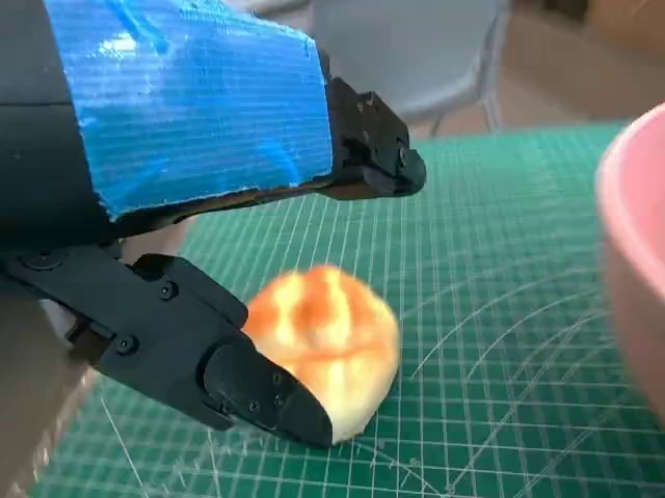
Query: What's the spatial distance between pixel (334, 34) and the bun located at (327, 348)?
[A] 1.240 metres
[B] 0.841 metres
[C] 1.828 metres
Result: B
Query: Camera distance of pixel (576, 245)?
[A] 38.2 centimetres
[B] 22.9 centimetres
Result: B
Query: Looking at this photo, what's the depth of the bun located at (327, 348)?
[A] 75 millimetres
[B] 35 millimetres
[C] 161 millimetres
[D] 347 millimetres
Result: C
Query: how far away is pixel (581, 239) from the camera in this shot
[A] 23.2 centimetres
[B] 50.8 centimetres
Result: A
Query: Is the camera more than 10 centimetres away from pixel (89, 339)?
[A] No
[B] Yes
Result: A
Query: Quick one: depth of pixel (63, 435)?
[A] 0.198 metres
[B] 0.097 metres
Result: A
